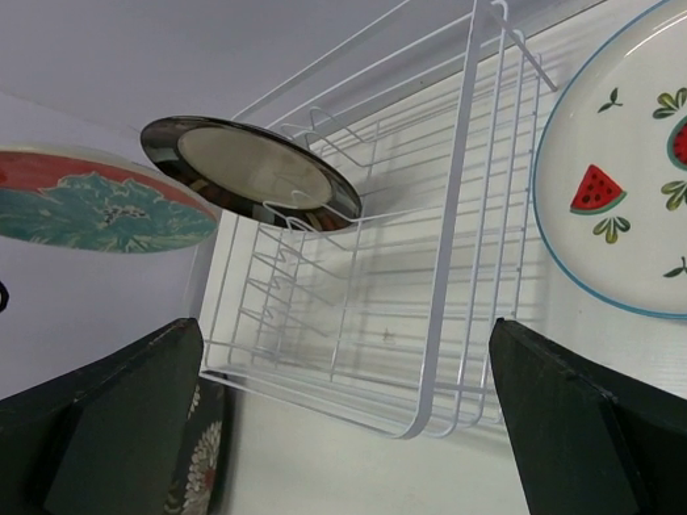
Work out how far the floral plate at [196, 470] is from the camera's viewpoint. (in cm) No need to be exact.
63 centimetres.
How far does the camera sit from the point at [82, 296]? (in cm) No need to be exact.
79 centimetres.
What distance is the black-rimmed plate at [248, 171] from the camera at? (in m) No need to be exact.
0.52 metres.
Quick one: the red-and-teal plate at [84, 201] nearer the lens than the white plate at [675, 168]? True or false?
False.
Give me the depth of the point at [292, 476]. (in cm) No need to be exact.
53 centimetres.
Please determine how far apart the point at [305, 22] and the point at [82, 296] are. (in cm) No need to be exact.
54 centimetres.
